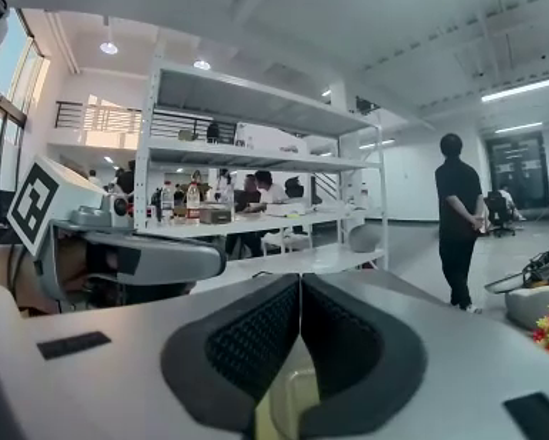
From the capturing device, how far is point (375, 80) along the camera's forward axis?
2.398m

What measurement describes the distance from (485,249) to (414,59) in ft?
12.603

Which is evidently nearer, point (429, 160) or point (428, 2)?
point (428, 2)

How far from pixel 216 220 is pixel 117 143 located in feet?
23.850

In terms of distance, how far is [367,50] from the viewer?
2.031 meters

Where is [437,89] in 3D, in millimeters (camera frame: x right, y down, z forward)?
(2967, -2252, 2728)

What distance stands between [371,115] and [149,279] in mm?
6111

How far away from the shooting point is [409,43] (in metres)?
1.733

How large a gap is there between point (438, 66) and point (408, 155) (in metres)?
3.275

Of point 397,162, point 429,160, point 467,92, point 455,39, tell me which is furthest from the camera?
point 397,162

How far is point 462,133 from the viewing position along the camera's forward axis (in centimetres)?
373.7

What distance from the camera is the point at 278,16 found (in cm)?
158.9

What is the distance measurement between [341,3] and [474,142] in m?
4.748

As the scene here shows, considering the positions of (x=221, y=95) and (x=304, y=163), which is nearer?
(x=221, y=95)

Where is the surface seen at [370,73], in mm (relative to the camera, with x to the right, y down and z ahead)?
(1371, -2077, 2411)

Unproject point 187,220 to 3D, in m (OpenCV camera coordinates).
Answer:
(-0.464, 0.015, 1.140)

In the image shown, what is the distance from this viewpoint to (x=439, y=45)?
1502mm

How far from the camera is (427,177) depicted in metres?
4.775

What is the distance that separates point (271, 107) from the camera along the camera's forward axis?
154.7 cm

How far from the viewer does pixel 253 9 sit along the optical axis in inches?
50.27

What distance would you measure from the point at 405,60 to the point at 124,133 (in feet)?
26.177

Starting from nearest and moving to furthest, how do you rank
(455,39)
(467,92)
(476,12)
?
(476,12) < (455,39) < (467,92)
